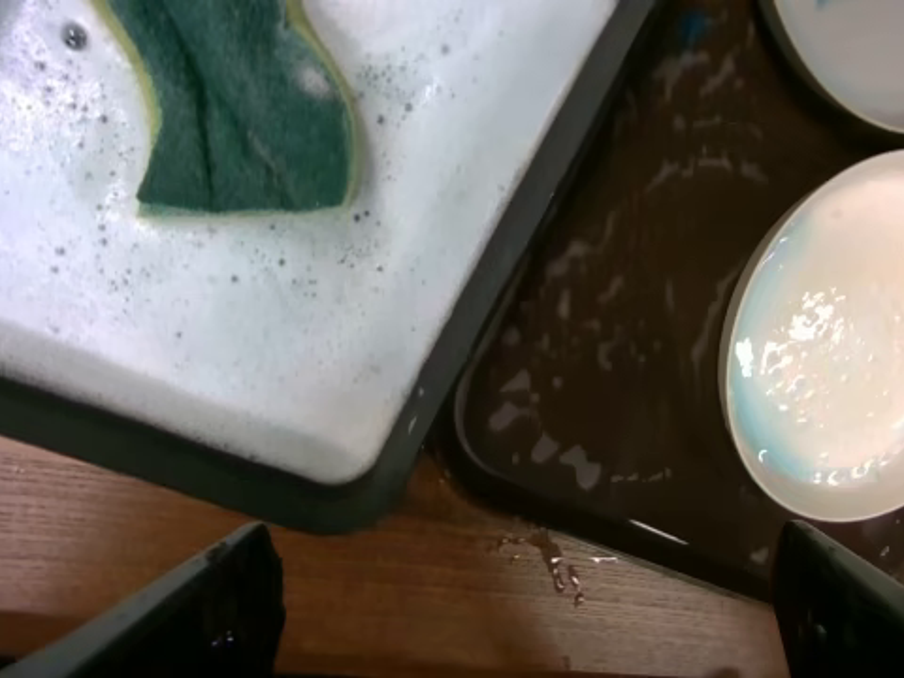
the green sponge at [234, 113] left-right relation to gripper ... Left.
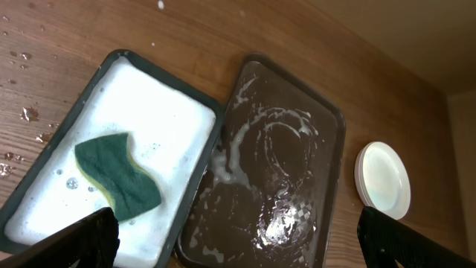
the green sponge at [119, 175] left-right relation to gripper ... Left.
